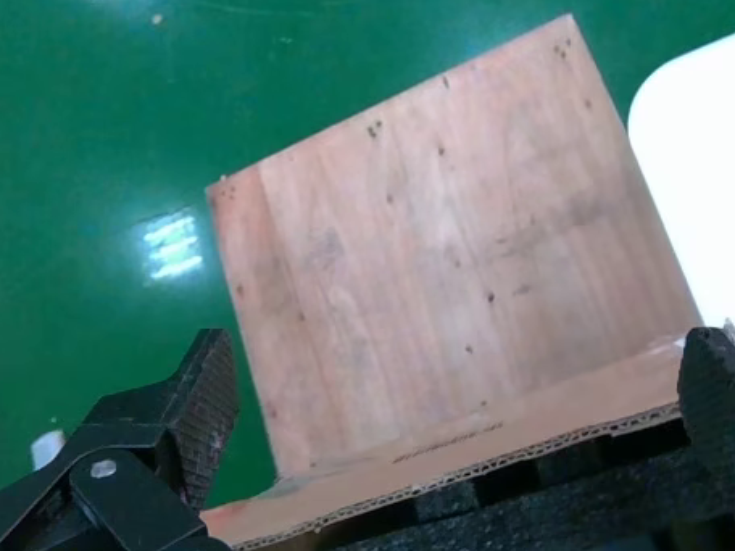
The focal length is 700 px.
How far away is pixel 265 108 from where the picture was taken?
52.6 cm

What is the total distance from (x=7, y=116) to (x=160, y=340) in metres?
0.24

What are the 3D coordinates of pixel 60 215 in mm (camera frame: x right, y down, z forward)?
(-246, -48, 578)

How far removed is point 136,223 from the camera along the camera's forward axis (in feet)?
1.82

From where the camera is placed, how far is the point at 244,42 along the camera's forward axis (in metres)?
0.54

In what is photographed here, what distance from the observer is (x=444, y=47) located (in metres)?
0.49

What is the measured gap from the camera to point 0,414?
58.5cm

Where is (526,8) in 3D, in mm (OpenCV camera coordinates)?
(107, -179, 474)

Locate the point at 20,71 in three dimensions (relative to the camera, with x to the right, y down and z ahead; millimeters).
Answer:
(-286, -168, 600)

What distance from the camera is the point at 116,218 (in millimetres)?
560

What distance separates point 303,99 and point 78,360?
0.889 feet

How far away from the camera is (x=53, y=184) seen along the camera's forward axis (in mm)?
582

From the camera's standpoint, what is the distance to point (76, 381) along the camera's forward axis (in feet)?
1.84

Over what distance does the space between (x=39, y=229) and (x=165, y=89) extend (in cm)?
15.6

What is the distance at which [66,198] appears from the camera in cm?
57.7
